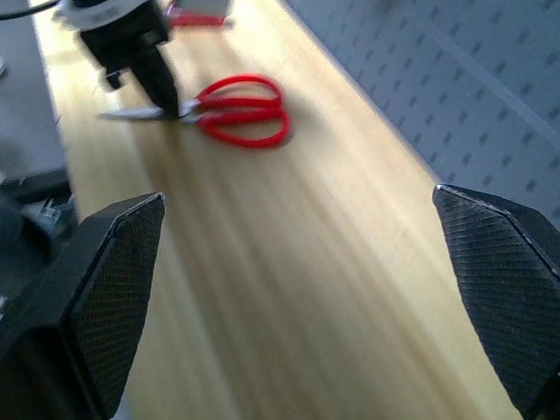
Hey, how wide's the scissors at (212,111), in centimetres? 9.7 cm
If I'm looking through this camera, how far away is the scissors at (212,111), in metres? About 0.362 m from the camera.
